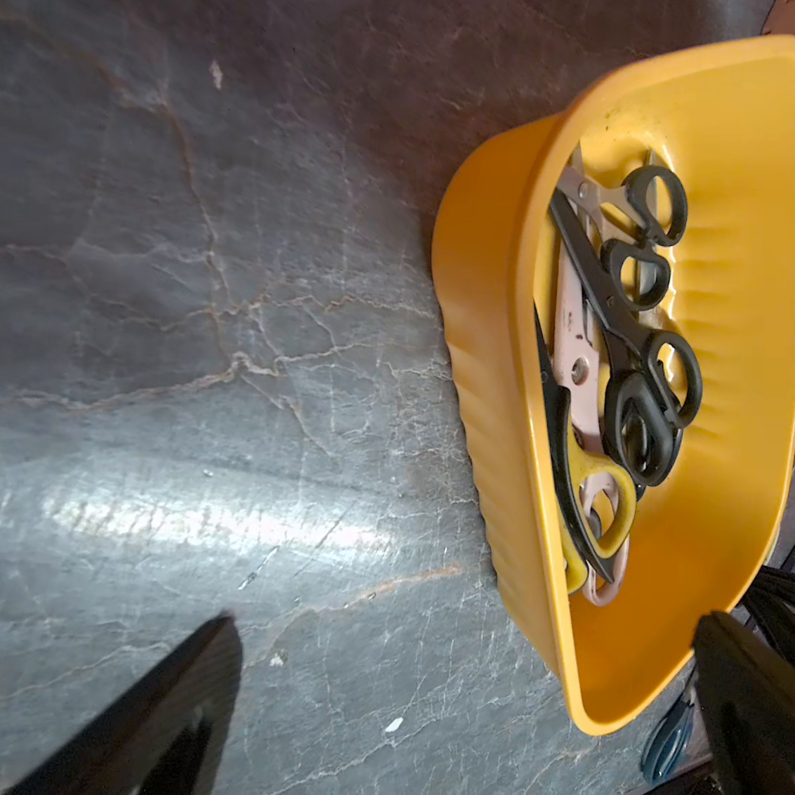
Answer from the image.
Q1. Operator question: how far should I jog the arm left/right and up/down to center on the yellow box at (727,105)?
A1. Right 100 mm / up 91 mm

Q2. Determine whether the black scissor handle at (642,175) is positioned to the right of the gripper in the frame. (Y/N)
A2. Y

Q3. How far the fingers are from the scissors at (647,418)?
A3. 168 mm

Q4. Which vertical way does the arm shift, in its camera's picture, to aim straight at the black scissor handle at (642,175)?
A4. Up

Q5. how far away is the yellow box from the camera in this shot
A5. 182 mm

